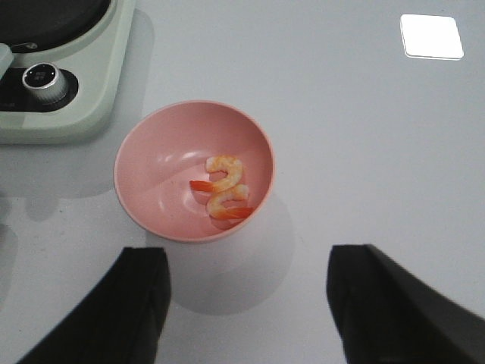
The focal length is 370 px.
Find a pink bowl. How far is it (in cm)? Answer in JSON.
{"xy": [164, 153], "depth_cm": 36.0}
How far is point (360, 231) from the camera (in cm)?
34.9
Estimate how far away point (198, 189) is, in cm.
35.7
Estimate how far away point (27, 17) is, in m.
0.390
